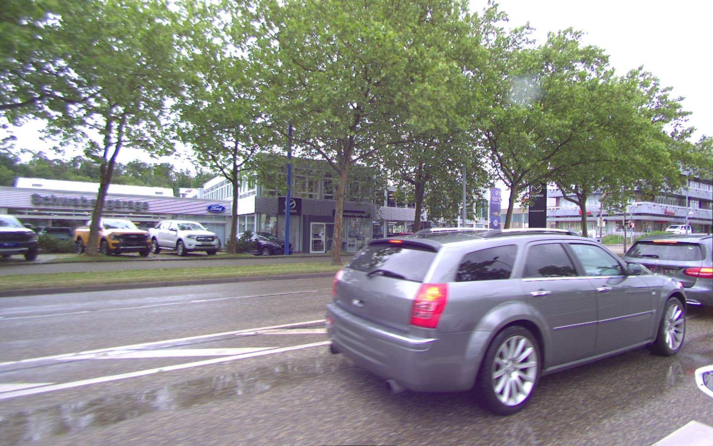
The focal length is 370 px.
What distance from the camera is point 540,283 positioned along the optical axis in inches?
130

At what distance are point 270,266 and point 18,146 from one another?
13.4m

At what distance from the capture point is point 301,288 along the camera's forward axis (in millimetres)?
9112

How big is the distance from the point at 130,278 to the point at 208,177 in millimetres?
34440

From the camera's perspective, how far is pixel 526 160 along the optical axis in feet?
56.0

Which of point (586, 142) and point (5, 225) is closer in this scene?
point (5, 225)

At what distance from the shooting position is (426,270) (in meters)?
2.93

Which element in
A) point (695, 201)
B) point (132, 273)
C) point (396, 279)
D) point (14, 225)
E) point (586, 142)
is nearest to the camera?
point (396, 279)

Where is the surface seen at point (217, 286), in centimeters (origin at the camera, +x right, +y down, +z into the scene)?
(-376, 154, 967)

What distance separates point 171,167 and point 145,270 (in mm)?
6361

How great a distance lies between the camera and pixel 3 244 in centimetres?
700

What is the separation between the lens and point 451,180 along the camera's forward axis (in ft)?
81.7

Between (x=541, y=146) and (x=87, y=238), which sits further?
(x=541, y=146)

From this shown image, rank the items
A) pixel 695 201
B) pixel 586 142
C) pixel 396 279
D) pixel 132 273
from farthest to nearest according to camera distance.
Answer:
pixel 695 201 > pixel 586 142 > pixel 132 273 > pixel 396 279

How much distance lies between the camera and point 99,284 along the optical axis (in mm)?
9805

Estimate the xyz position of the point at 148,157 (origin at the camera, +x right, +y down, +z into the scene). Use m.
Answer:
(-9.69, -3.01, 16.82)

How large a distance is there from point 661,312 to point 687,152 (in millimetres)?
25904

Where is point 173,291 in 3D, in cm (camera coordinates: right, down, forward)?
(-449, 152, 885)

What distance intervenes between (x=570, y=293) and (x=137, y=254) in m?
19.0

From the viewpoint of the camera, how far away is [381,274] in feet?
10.3

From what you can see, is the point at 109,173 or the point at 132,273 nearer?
the point at 132,273

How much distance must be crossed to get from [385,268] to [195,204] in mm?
31414

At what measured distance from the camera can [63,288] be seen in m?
9.37
